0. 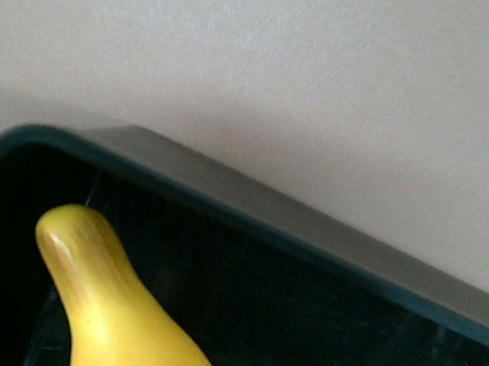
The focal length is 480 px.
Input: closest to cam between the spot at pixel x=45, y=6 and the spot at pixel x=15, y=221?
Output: spot at pixel x=15, y=221
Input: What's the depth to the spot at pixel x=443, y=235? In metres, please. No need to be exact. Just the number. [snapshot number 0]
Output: 0.22
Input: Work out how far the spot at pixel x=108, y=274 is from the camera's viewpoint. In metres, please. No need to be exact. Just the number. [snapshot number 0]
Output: 0.11
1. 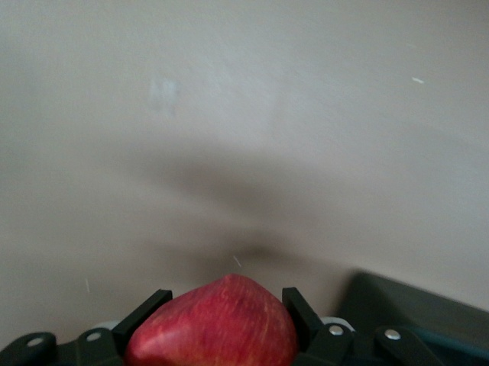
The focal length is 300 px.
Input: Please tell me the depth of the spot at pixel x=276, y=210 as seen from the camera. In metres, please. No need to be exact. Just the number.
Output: 0.27
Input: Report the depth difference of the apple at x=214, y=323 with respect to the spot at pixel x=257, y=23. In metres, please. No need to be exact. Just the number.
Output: -0.13
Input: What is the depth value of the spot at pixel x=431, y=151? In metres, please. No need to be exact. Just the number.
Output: 0.26
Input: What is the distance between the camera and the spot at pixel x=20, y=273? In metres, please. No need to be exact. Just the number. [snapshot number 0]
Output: 0.16
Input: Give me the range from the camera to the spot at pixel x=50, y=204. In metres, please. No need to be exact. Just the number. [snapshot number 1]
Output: 0.27
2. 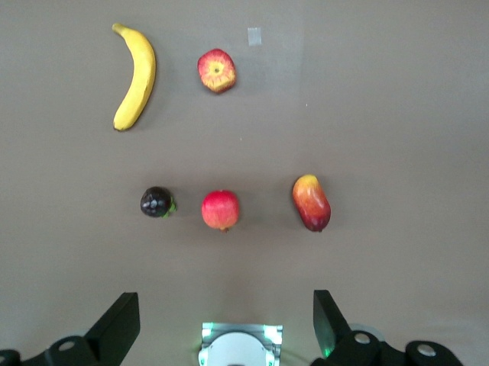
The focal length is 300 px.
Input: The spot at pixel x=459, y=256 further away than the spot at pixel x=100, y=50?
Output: Yes
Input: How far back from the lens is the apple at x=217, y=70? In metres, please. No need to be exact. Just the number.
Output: 0.52
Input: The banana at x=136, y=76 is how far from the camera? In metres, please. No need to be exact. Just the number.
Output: 0.54
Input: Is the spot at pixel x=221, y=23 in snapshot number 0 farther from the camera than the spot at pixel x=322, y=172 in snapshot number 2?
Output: No
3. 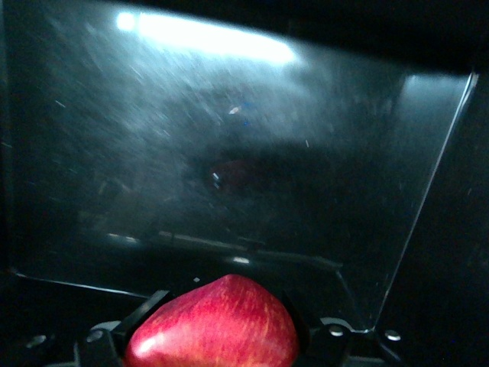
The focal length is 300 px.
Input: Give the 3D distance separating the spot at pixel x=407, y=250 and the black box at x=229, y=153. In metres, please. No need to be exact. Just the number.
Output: 0.16
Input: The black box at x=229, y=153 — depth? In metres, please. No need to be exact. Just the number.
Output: 0.21
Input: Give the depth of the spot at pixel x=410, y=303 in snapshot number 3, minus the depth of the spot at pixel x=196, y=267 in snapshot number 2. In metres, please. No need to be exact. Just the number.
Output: -0.47
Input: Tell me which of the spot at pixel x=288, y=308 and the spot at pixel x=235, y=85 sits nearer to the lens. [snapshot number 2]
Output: spot at pixel x=235, y=85
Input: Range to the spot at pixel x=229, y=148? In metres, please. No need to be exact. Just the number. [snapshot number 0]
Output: 0.20
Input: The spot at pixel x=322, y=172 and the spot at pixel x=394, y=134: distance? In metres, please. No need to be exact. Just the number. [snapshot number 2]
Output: 0.16
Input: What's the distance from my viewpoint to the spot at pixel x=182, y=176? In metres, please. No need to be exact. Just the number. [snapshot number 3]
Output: 0.22
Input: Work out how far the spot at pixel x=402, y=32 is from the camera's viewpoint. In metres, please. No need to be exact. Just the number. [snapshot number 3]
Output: 0.18
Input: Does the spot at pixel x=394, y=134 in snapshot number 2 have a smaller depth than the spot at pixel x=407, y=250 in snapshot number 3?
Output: No
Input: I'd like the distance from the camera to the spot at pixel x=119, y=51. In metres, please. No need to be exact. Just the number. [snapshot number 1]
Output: 0.24
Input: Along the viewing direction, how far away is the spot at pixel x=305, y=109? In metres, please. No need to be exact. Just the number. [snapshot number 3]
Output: 0.20
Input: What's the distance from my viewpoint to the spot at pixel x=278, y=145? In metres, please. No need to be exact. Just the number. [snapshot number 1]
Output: 0.26
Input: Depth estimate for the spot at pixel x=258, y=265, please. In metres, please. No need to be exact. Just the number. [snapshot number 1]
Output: 0.28
